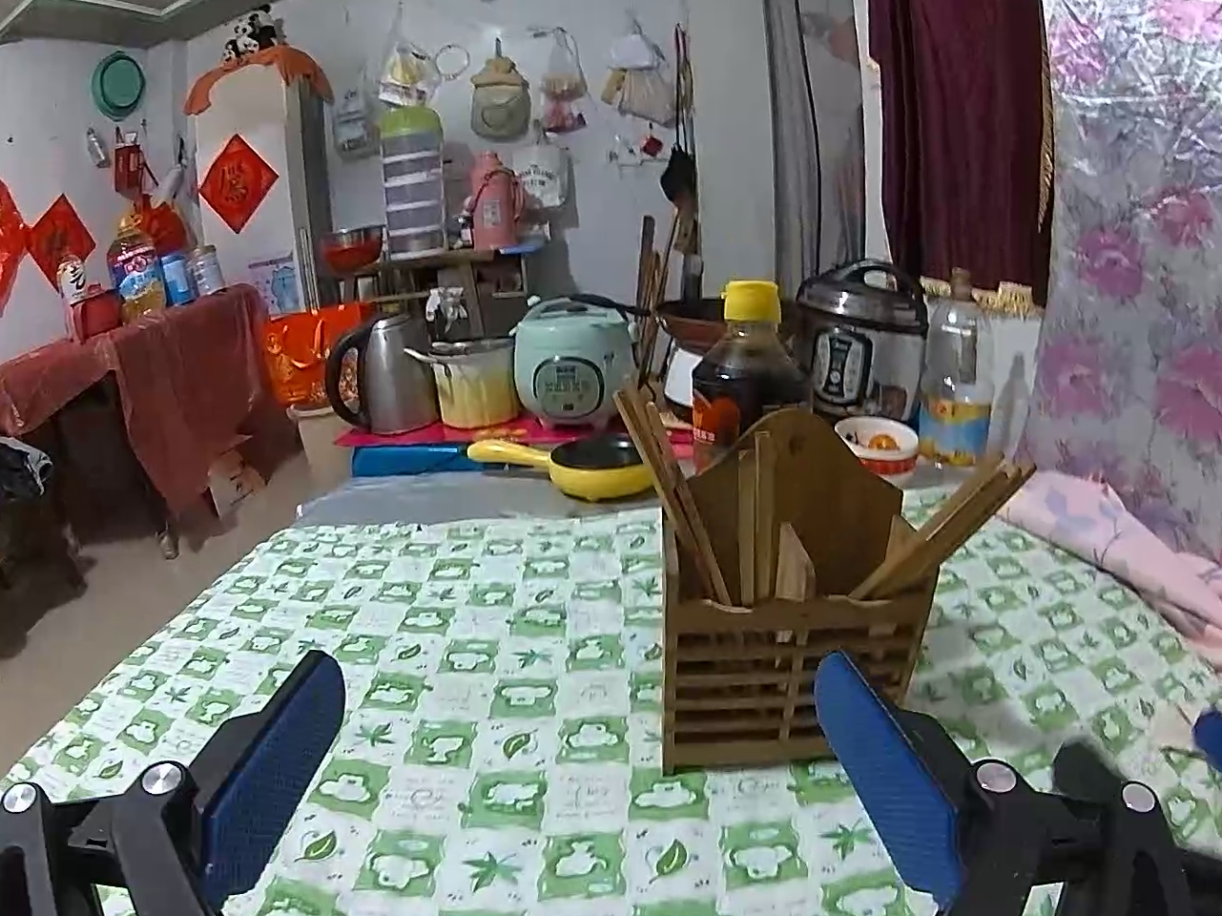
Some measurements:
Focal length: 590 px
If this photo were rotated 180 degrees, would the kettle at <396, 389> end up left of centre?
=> no
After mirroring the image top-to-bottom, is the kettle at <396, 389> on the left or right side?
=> left
